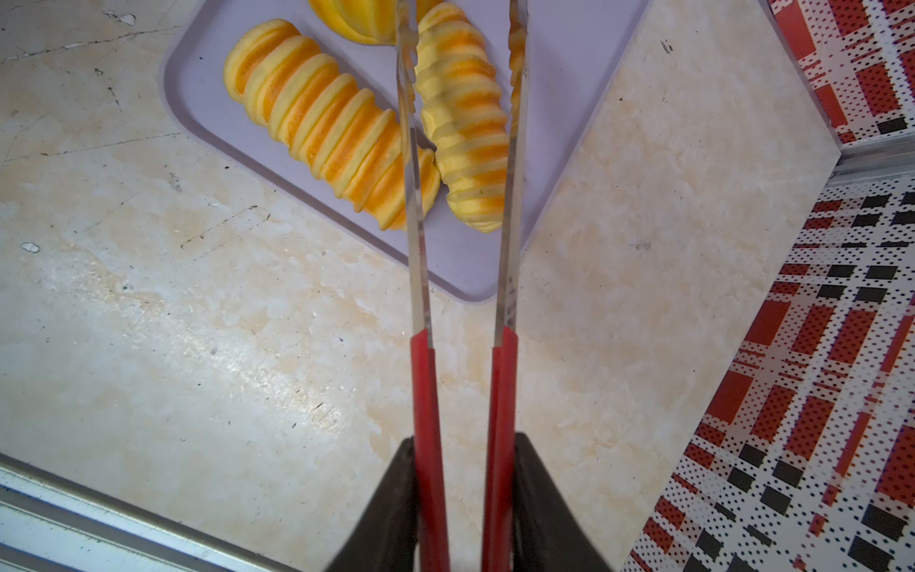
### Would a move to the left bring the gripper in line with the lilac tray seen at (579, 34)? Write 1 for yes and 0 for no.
0

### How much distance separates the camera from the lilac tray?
291 mm

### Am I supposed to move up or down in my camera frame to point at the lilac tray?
up

